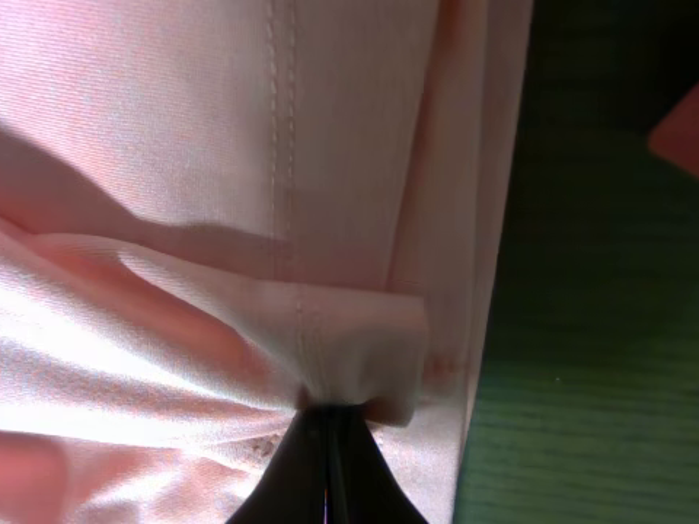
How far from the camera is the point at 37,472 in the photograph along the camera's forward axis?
0.394ft

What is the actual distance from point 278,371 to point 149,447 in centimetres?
4.6

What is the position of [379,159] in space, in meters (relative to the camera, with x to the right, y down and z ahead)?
(0.004, -0.015, 0.069)

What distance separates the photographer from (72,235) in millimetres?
80

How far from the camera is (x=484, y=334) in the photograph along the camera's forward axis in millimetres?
84

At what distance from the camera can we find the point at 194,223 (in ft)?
0.249

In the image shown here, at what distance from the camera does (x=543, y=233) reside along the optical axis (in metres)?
0.074

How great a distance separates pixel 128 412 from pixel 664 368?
10.3 centimetres

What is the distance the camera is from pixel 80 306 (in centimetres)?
8.2

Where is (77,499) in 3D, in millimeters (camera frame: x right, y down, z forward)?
(-73, 64, 123)

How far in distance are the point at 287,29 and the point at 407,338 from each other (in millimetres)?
52

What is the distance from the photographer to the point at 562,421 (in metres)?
0.094

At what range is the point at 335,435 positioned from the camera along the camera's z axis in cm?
7.6

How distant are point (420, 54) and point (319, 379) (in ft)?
0.184

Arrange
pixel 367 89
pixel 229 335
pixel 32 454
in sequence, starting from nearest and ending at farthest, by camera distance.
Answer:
pixel 367 89, pixel 229 335, pixel 32 454

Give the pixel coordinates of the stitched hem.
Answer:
(289, 175)

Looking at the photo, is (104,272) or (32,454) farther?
(32,454)

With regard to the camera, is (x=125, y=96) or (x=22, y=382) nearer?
(x=125, y=96)
